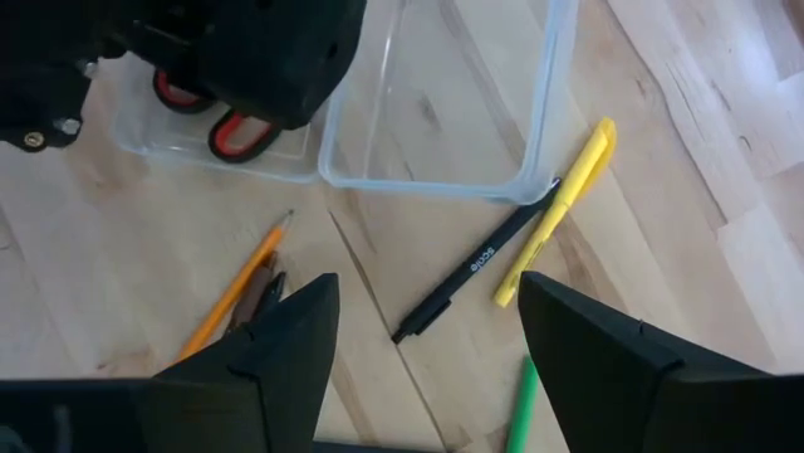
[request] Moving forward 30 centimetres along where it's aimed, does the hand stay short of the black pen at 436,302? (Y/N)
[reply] N
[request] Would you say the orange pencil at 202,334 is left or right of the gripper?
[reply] left
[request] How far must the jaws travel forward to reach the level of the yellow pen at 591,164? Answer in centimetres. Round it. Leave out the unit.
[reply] 16
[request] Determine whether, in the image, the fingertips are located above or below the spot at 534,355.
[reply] above
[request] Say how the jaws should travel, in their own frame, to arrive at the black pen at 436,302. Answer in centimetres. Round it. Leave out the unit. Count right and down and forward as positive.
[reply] 1, 8, 12
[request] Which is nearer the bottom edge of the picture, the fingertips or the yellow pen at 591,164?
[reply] the fingertips
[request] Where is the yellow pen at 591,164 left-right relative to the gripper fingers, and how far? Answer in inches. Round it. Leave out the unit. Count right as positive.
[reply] 4
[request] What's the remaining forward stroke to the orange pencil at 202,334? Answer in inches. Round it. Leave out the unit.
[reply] 4
